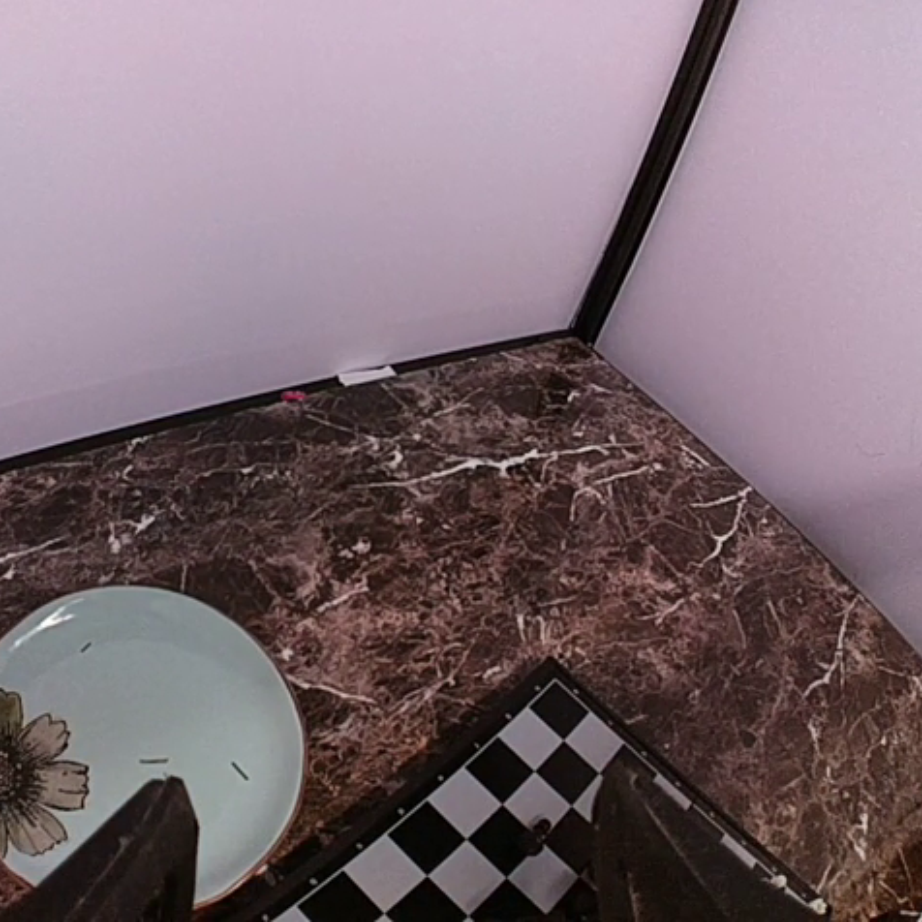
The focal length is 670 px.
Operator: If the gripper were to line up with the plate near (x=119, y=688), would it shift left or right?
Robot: Going by the photo, left.
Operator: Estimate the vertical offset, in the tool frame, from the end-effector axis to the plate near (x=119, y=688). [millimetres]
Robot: You'd move 175 millimetres down.
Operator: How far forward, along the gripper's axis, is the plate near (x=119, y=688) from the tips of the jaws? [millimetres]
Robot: 202 millimetres ahead.
